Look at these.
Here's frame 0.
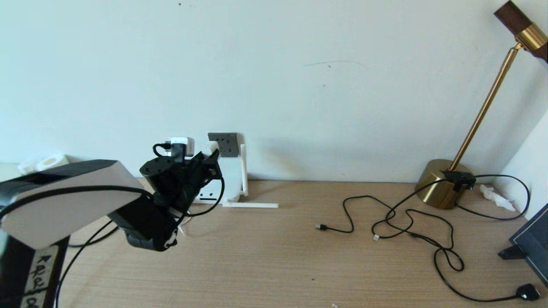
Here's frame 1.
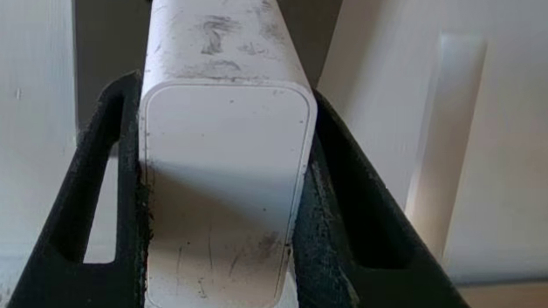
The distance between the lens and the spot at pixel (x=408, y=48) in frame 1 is 23.3 centimetres.
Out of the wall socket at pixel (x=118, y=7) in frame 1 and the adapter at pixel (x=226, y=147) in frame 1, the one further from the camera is the wall socket.
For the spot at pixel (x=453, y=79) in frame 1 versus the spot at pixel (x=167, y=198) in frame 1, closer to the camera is the spot at pixel (x=167, y=198) in frame 1.
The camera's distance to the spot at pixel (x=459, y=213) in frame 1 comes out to 31.7 centimetres.
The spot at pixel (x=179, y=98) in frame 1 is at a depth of 9.3 centimetres.
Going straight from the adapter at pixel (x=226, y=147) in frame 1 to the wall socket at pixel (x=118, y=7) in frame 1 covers 9.7 centimetres.
